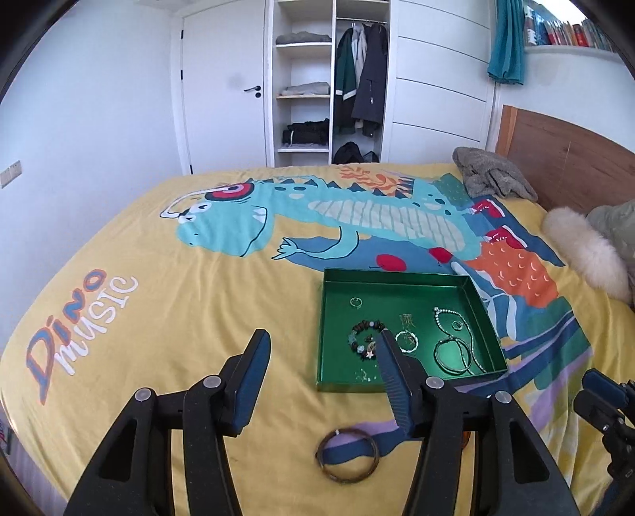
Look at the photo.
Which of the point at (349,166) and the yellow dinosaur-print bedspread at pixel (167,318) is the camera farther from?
point at (349,166)
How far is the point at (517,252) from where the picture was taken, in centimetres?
49.2
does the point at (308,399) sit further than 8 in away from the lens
yes
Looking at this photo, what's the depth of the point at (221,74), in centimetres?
148.0
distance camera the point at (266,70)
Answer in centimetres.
147.3
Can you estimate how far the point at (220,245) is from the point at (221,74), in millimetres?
1997
